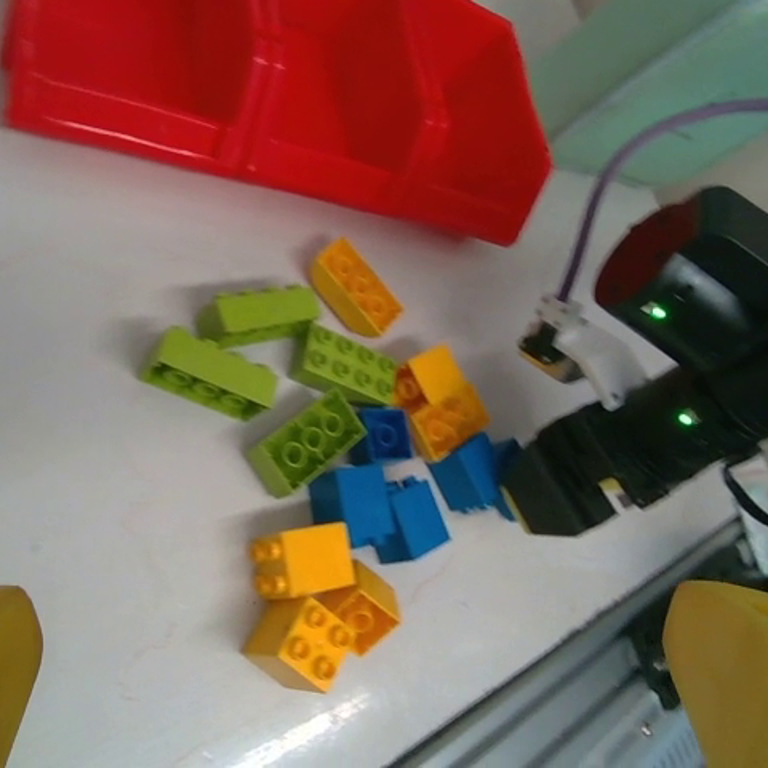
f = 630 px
Express, in the camera's frame, the shift needed to bring the long green lego @ (330,360) to the location of the small blue brick @ (348,495): left/right, up/down, forward/back. In inches, please.
Answer: 0.4 inches to the right, 2.8 inches down and 1.3 inches back
How far should the green brick @ (298,452) move left/right, up/down and forward/back, in the camera's frame, to reach where the long green lego @ (330,360) is? In inches, please.
Answer: 0.7 inches to the right, 2.0 inches up and 1.0 inches forward
Is the green brick @ (298,452) too broad to fit between fingers with a 2 inches opening?
Answer: nope
